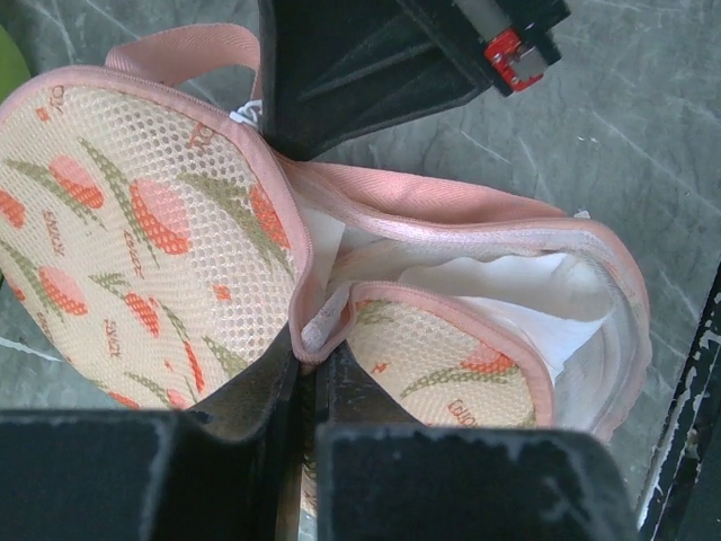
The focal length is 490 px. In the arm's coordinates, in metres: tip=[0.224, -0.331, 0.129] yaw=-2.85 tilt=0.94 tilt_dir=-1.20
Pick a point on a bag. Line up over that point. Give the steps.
Bag: at (185, 242)
Where the gripper would land: (351, 316)
Offset right in the image ≈ -0.048 m
Offset up in the image ≈ 0.028 m
Image right, in the arm's axes = (cos(yaw), sin(yaw)) = (cos(-2.85), sin(-2.85)) = (-0.958, -0.287)
Image up, in the arm's axes = (-sin(yaw), cos(yaw)) = (0.287, -0.958)
Move = offset right · image right + offset up · image up = -0.048 · (-0.958, -0.287) + 0.028 · (0.287, -0.958) = (0.054, -0.013) m
Goal = tip + move = (0.224, -0.331) + (0.054, -0.013) = (0.278, -0.344) m
Distance to move = √(0.054² + (-0.013)²) = 0.056 m
Already lined up (within 0.02 m)? 0.056 ≥ 0.02, so no
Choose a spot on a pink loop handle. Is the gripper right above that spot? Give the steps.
Pink loop handle: at (175, 55)
Where the gripper would land: (351, 316)
Offset right in the image ≈ -0.065 m
Offset up in the image ≈ 0.107 m
Image right, in the arm's axes = (cos(yaw), sin(yaw)) = (cos(-2.85), sin(-2.85)) = (-0.958, -0.287)
Image up, in the arm's axes = (-sin(yaw), cos(yaw)) = (0.287, -0.958)
Move = offset right · image right + offset up · image up = -0.065 · (-0.958, -0.287) + 0.107 · (0.287, -0.958) = (0.093, -0.084) m
Goal = tip + move = (0.224, -0.331) + (0.093, -0.084) = (0.317, -0.415) m
Distance to move = √(0.093² + (-0.084)²) = 0.125 m
Lined up (within 0.02 m)? 0.125 ≥ 0.02, so no
